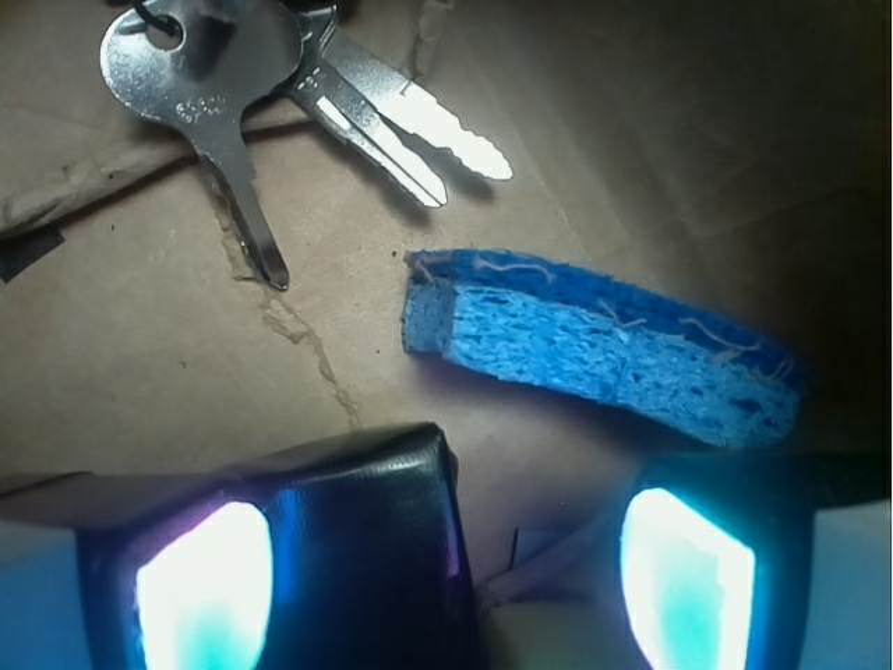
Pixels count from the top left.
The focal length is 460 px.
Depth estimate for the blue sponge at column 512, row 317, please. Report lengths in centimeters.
approximately 7 cm
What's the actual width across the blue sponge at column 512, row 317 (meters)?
approximately 0.02 m
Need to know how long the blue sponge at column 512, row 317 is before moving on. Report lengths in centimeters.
approximately 7 cm
